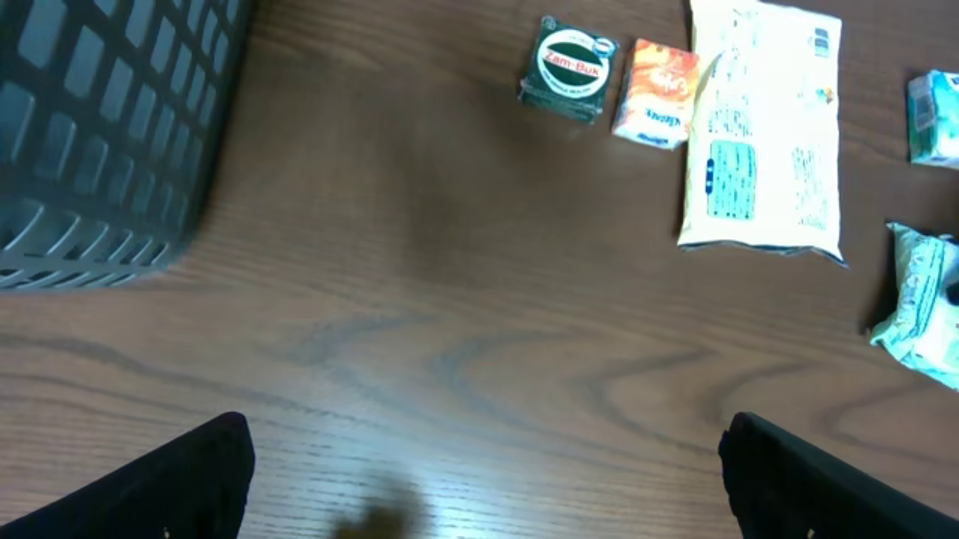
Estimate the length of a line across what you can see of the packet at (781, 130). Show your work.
Actual size: about 11.6 cm
Edge pixels: (692, 126), (837, 133)
Apparent size = sqrt((837 - 692)^2 + (133 - 126)^2) = 145 px
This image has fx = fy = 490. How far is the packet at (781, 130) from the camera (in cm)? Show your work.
Depth = focal length * actual size / apparent size = 490 * 11.6 / 145 = 39.2 cm
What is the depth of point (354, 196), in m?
0.35
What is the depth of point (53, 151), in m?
0.18
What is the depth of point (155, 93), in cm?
23.6
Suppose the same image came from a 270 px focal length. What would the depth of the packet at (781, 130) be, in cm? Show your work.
Depth = focal length * actual size / apparent size = 270 * 11.6 / 145 = 21.6 cm
